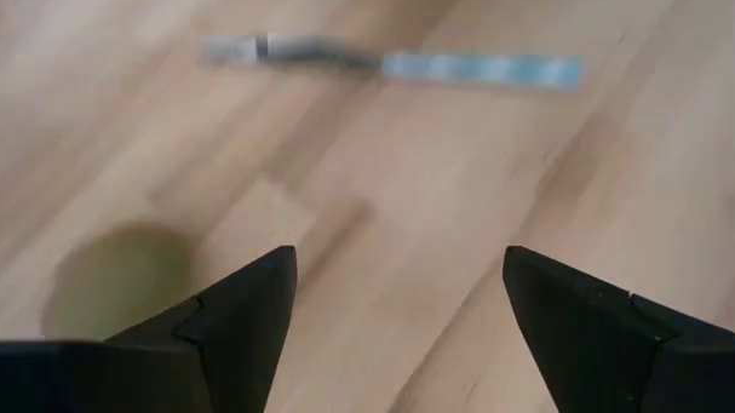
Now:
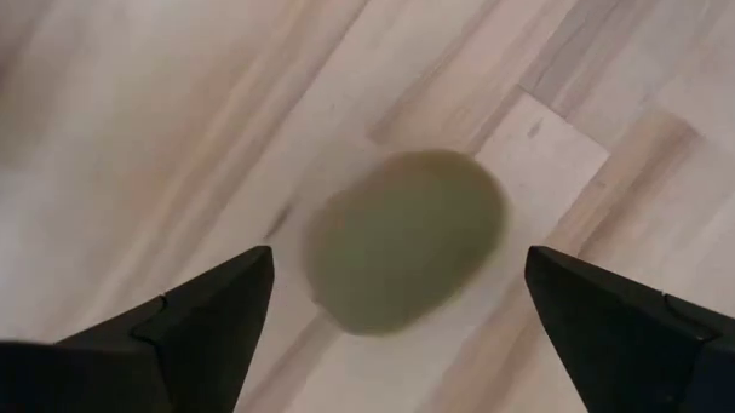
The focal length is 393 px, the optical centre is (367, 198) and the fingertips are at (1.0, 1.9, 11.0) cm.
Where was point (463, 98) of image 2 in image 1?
[218, 176]
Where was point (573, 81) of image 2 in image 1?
[298, 163]
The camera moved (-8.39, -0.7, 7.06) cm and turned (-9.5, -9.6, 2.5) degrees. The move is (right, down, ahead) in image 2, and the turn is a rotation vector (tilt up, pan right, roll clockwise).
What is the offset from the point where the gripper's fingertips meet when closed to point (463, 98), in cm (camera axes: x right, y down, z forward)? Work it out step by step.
In image 1: (218, 176)
Lens distortion: small
Corrected for the turn = (218, 176) rotated by (9.5, 9.6, -2.5) degrees = (285, 117)
Shift in x = 285 − 463 = -178 px
Pixels from centre = 285 − 367 = -82 px
Depth = (focal length × move right − pixels from centre × move ahead) ÷ shift = (393 × (-8.39) − (-82) × 7.06) ÷ (-178) = (-3297.27 − (-578.92)) ÷ (-178) = -2718.35 ÷ (-178) = 15.3 cm
Right of the camera = (x − centre x) × depth ÷ focal length = (463 − 367) × 15.3 ÷ 393 = 3.7 cm
Down from the camera = (y − centre y) × depth ÷ focal length = (98 − 198) × 15.3 ÷ 393 = -3.9 cm
Offset = (right, down, depth) − fingertips = (3.7, -3.9, 15.3) − (1.0, 1.9, 11.0) = (2.7, -5.8, 4.3) cm
Would the fingertips close on that exact spot? no
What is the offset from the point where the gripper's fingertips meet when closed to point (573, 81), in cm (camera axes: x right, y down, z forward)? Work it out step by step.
In image 1: (298, 163)
Lens distortion: small
Corrected for the turn = (298, 163) rotated by (9.5, 9.6, -2.5) degrees = (361, 98)
Shift in x = 361 − 573 = -212 px
Pixels from centre = 361 − 367 = -6 px
Depth = (focal length × move right − pixels from centre × move ahead) ÷ shift = (393 × (-8.39) − (-6) × 7.06) ÷ (-212) = (-3297.27 − (-42.36)) ÷ (-212) = -3254.91 ÷ (-212) = 15.4 cm
Right of the camera = (x − centre x) × depth ÷ focal length = (573 − 367) × 15.4 ÷ 393 = 8.1 cm
Down from the camera = (y − centre y) × depth ÷ focal length = (81 − 198) × 15.4 ÷ 393 = -4.6 cm
Offset = (right, down, depth) − fingertips = (8.1, -4.6, 15.4) − (1.0, 1.9, 11.0) = (7.1, -6.5, 4.4) cm
Would the fingertips close on that exact spot? no
